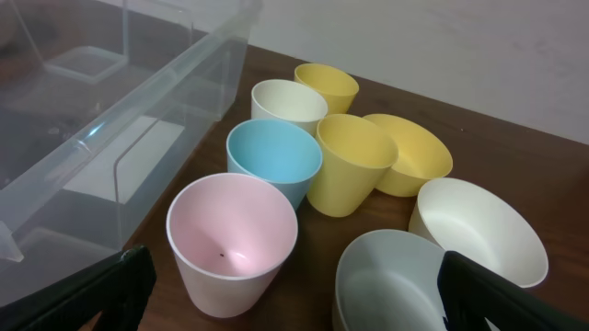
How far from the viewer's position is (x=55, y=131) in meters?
0.301

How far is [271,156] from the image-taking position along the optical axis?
0.277 m

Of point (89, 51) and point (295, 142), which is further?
point (89, 51)

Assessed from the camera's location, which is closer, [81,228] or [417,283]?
[81,228]

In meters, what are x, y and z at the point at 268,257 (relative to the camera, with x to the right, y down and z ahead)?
(-0.018, 0.070, 0.222)

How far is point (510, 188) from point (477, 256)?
167mm

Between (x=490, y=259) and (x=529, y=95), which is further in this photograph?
(x=529, y=95)

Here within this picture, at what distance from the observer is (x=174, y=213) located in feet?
0.570

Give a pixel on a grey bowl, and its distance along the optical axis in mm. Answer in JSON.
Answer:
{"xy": [396, 277], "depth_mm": 261}

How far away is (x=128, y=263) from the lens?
0.083 meters

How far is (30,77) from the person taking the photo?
353 millimetres

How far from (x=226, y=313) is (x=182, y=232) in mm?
64

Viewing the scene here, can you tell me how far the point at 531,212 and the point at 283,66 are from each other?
0.436 meters

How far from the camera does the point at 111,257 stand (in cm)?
8.3

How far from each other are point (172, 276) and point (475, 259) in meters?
0.292

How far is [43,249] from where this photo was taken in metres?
0.141

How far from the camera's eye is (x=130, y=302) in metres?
0.084

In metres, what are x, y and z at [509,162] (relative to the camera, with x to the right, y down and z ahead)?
(0.345, -0.003, 0.470)

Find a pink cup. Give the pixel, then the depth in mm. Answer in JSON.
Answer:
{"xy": [235, 231], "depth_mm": 235}
